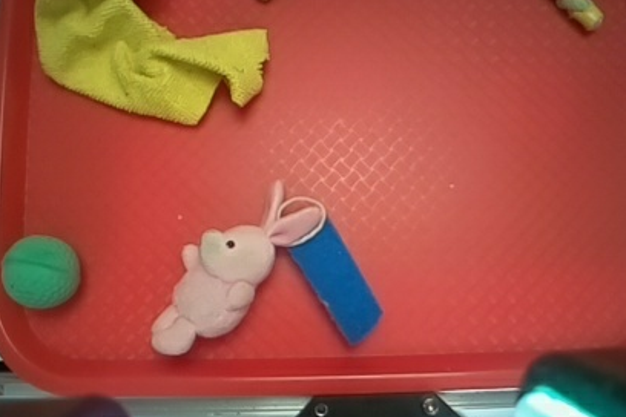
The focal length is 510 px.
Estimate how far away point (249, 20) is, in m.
0.298
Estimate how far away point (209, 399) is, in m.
0.278
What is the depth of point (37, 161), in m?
0.291
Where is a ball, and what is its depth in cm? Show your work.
Pixel: (40, 272)
Opposite edges: (2, 272), (80, 272)
Size in pixels = 80 − 2 = 78 px
Physical size ≈ 3.8 cm
Distance from the camera = focal length × physical size / size in pixels = 510 × 3.8 / 78 = 24.8 cm
